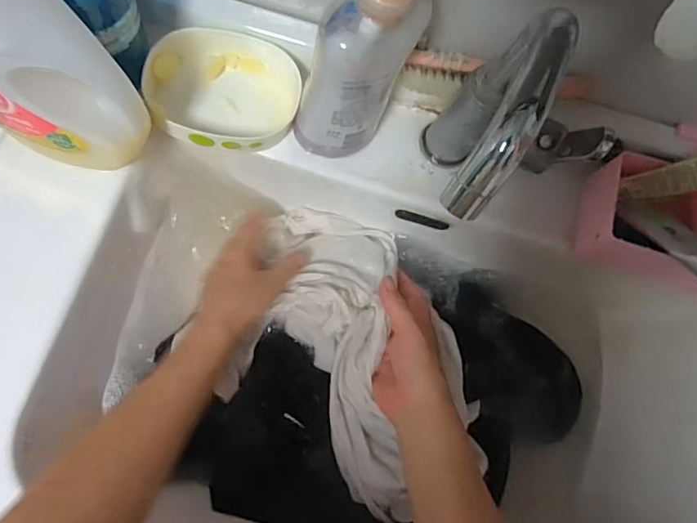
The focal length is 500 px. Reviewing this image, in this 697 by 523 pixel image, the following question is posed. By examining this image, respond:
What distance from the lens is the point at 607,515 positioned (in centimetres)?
52.2

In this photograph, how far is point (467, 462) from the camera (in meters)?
0.39

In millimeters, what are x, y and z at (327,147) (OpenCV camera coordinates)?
(-21, -103, 434)

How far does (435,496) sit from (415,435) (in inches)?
1.61

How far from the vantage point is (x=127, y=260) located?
439 mm

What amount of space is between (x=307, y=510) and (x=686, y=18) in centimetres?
45.2

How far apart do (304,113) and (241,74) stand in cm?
8.7

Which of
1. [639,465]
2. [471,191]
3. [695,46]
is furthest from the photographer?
[639,465]

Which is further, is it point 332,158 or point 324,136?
point 332,158

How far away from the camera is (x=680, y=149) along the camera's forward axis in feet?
1.58

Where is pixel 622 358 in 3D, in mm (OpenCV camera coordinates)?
(264, 89, 561)

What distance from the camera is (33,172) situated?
16.35 inches

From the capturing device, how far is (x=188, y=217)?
0.49 meters

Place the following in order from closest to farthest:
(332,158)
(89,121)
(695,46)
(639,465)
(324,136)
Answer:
(695,46) < (89,121) < (324,136) < (332,158) < (639,465)

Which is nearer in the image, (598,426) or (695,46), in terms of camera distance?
(695,46)

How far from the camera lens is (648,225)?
44.4 cm

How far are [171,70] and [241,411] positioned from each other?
33.0cm

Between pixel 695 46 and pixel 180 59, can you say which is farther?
pixel 180 59

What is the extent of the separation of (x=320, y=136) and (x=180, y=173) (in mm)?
153

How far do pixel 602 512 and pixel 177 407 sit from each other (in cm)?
40.3

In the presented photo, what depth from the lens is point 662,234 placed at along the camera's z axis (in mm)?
432

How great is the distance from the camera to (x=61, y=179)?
1.441ft

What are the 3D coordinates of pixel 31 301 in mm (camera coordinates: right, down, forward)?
(-311, 38, 455)
